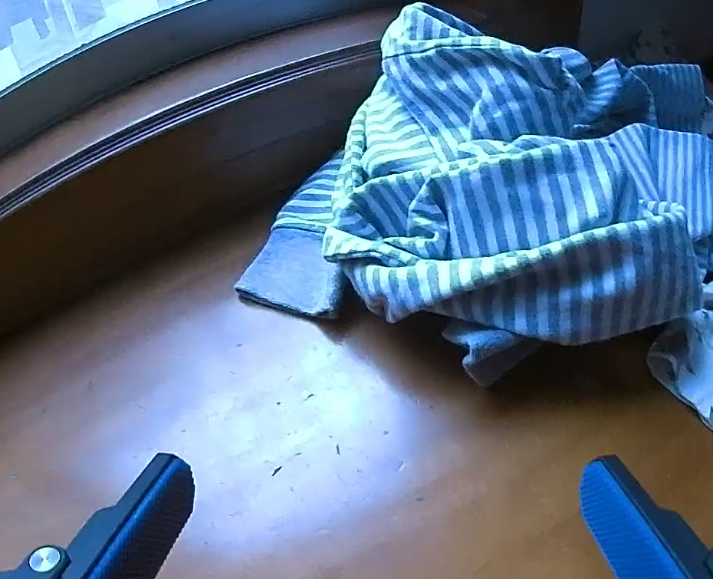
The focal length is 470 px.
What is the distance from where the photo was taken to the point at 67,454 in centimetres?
23.2

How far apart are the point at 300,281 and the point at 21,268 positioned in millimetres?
210

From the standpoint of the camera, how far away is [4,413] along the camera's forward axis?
10.02 inches

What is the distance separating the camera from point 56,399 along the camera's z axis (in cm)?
25.8

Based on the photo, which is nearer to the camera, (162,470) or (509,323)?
(162,470)

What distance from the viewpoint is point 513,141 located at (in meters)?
0.19

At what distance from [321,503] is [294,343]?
9.3cm

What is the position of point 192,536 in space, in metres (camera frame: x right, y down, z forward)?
(-0.082, 0.118, 0.197)

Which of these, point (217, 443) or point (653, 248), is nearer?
point (653, 248)

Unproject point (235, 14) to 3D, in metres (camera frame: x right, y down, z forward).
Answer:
(-0.110, -0.243, 0.358)

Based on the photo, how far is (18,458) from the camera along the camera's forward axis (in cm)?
23.3

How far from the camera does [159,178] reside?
0.30m

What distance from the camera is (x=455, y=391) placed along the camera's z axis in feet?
0.75

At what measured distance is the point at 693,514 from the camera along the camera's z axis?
16.1 cm

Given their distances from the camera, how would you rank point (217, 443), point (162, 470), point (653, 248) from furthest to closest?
1. point (217, 443)
2. point (653, 248)
3. point (162, 470)

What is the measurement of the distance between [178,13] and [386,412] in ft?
1.18

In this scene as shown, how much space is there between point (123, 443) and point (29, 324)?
154 mm

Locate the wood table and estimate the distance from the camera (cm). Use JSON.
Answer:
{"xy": [286, 484], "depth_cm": 21.0}
